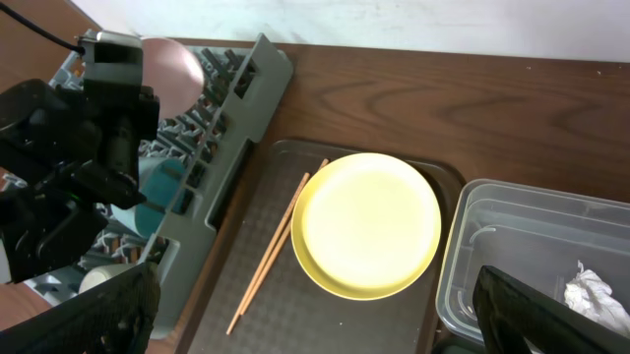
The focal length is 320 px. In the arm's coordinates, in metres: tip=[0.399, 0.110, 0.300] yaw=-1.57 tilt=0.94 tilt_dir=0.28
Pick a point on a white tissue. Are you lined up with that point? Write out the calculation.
White tissue: at (589, 300)
Spot straight below the gripper: (411, 322)
Offset right in the image ≈ 0.163 m
Offset up in the image ≈ 0.017 m
Image right, in the arm's axes = (cos(yaw), sin(yaw)) = (cos(-1.57), sin(-1.57)) = (0.001, -1.000)
Image up, in the arm's axes = (-sin(yaw), cos(yaw)) = (1.000, 0.001)
Move = offset right * image right + offset up * image up = 0.163 * (0.001, -1.000) + 0.017 * (1.000, 0.001) = (0.017, -0.163) m
New position = tip + move = (0.399, 0.110) + (0.017, -0.163) = (0.416, -0.053) m
Length of the move = sqrt(0.017^2 + (-0.163)^2) = 0.164 m
Lined up (within 0.02 m)? 0.164 >= 0.02, so no
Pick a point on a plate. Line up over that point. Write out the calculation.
Plate: at (366, 227)
Spot straight below the gripper: (411, 322)
Offset right in the image ≈ -0.041 m
Offset up in the image ≈ 0.111 m
Image right, in the arm's axes = (cos(yaw), sin(yaw)) = (cos(-1.57), sin(-1.57)) = (0.001, -1.000)
Image up, in the arm's axes = (-sin(yaw), cos(yaw)) = (1.000, 0.001)
Move = offset right * image right + offset up * image up = -0.041 * (0.001, -1.000) + 0.111 * (1.000, 0.001) = (0.111, 0.041) m
New position = tip + move = (0.399, 0.110) + (0.111, 0.041) = (0.510, 0.151) m
Length of the move = sqrt(0.111^2 + 0.041^2) = 0.118 m
Lined up to begin with (within 0.02 m)? 0.118 >= 0.02, so no
